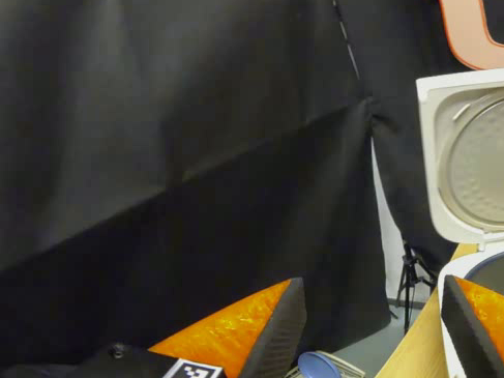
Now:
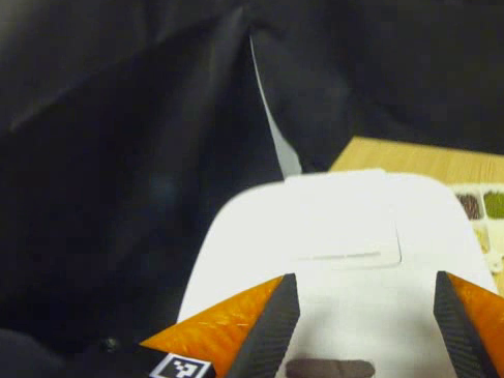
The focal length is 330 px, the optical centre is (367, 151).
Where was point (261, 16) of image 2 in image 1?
[380, 109]
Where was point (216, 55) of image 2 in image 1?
[347, 142]
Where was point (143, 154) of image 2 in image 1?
[283, 223]
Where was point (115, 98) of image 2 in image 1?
[268, 167]
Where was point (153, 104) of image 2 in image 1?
[298, 178]
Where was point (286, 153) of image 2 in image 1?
[392, 237]
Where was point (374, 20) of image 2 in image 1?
hidden
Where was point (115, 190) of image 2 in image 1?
[253, 252]
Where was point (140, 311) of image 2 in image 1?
out of view
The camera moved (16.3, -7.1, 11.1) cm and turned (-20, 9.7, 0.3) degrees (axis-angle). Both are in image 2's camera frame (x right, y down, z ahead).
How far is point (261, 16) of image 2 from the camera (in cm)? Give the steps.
Match in image 1: (380, 109)
Lens distortion: too large to triangulate
Estimated depth ≈ 74.5 cm
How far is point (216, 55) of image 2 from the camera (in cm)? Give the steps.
Match in image 1: (347, 142)
Lens distortion: too large to triangulate
Estimated depth ≈ 72.2 cm
